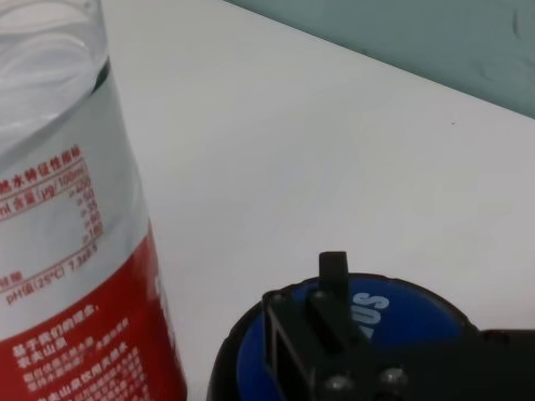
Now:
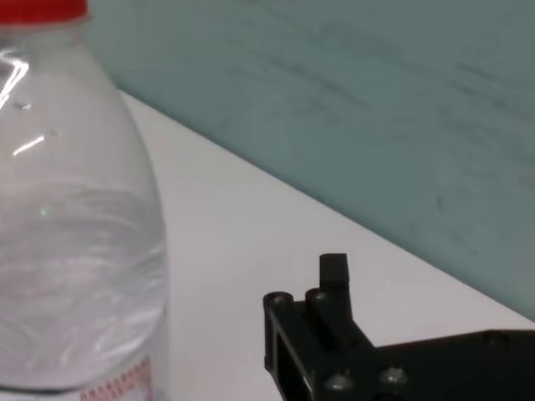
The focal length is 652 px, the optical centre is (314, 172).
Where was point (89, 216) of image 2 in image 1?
out of view
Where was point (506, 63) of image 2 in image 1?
out of view
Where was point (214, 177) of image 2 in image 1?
[243, 35]
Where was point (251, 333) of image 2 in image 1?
[290, 189]
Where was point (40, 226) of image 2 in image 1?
out of view
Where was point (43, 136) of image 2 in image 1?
out of view
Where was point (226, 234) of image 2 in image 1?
[258, 89]
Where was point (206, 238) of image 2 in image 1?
[236, 95]
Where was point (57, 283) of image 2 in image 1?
out of view
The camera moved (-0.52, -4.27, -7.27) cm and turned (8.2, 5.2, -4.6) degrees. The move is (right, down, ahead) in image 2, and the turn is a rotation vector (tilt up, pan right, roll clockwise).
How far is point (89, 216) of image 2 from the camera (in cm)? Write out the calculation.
Same point in image 1: out of view, so can't triangulate
Estimated depth ≈ 15.9 cm
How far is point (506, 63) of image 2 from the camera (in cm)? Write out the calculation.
Same point in image 1: out of view, so can't triangulate
Estimated depth ≈ 37.7 cm
